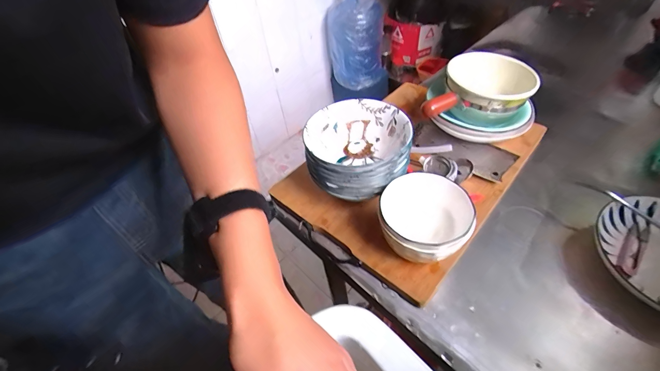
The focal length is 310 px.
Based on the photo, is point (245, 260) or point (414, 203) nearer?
point (245, 260)

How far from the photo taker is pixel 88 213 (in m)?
0.368

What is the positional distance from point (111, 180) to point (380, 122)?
380 millimetres

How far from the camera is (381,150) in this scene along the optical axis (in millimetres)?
477

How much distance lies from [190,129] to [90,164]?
0.115 metres

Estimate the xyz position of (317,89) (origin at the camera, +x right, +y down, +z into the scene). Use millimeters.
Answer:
(-72, -539, 1732)

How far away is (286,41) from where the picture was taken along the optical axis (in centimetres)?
156.2

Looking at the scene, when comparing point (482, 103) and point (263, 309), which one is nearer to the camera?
point (263, 309)

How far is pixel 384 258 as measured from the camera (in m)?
0.433

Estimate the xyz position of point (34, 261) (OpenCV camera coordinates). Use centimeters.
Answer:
(-32.2, 8.3, 33.5)

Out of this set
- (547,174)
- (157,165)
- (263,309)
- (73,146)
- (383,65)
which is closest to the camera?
(263,309)

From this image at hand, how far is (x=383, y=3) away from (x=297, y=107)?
71.9 centimetres

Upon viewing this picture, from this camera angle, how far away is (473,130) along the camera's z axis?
51.8 centimetres

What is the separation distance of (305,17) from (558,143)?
136.8cm

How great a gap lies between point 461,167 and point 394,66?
157.0 cm

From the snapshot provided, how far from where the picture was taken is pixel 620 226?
17.95 inches

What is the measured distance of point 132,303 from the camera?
457 millimetres

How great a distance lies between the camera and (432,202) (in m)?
0.432

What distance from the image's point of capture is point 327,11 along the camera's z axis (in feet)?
5.094

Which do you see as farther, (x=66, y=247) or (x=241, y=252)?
(x=66, y=247)

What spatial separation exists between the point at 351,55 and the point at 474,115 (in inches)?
46.40

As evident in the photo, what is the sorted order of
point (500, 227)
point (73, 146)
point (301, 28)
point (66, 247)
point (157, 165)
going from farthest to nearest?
point (301, 28), point (500, 227), point (157, 165), point (66, 247), point (73, 146)

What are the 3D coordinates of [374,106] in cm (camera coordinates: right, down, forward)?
(7.1, -12.5, 48.9)
